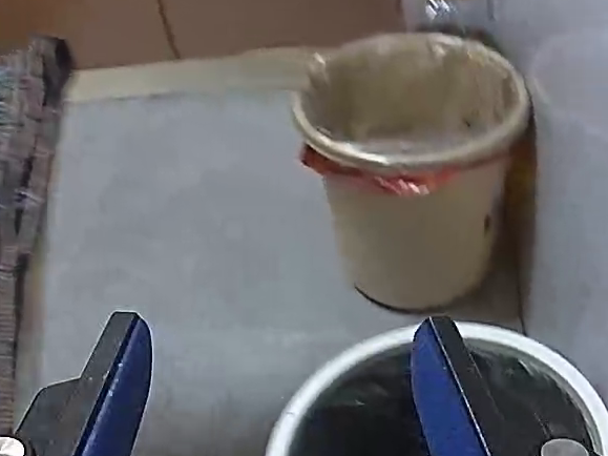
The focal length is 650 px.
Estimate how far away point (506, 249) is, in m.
0.884
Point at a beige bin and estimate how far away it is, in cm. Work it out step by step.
Location: (391, 94)
Opposite edges: (363, 293), (431, 34)
Apparent span = √((431 − 363)² + (293 − 34)²) = 268 px
Physical span ≈ 35.2 cm
Depth = focal length × physical span / apparent span = 650 × 35.2 / 268 = 85.4 cm
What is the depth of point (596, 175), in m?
0.458
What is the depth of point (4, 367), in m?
0.270
